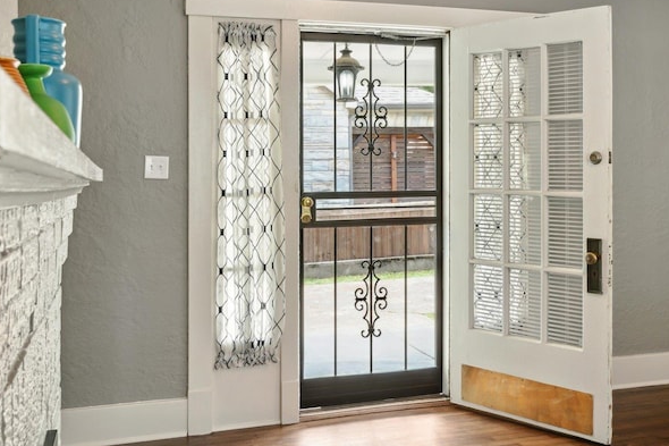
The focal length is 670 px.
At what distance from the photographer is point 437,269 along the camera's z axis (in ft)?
12.9

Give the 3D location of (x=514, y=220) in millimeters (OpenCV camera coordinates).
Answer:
(939, -12, 3511)

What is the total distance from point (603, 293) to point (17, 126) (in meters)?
3.18

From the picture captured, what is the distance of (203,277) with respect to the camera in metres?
3.36

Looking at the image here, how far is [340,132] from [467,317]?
1.24 metres

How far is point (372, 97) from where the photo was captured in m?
3.81

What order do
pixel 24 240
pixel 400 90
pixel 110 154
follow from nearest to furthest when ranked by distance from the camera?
1. pixel 24 240
2. pixel 110 154
3. pixel 400 90

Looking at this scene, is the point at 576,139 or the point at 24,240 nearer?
the point at 24,240

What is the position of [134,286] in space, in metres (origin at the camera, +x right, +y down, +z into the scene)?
(-0.98, 0.31, 3.30)

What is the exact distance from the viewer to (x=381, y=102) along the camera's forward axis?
12.5 feet

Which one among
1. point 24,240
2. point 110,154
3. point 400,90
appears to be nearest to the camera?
point 24,240

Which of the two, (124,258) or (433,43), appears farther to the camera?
(433,43)

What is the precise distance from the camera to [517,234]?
3.50m

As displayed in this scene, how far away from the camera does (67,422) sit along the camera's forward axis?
320 cm

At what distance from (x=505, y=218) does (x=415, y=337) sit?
98cm

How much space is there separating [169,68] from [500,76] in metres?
1.69

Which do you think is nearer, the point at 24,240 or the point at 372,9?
the point at 24,240

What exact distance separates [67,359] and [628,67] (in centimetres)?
353

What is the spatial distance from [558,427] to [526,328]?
0.50 meters

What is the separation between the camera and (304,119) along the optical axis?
3723mm

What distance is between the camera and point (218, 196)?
337 centimetres

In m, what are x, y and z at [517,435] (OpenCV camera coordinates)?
(0.91, 1.05, 3.32)

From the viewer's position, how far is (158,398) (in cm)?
334
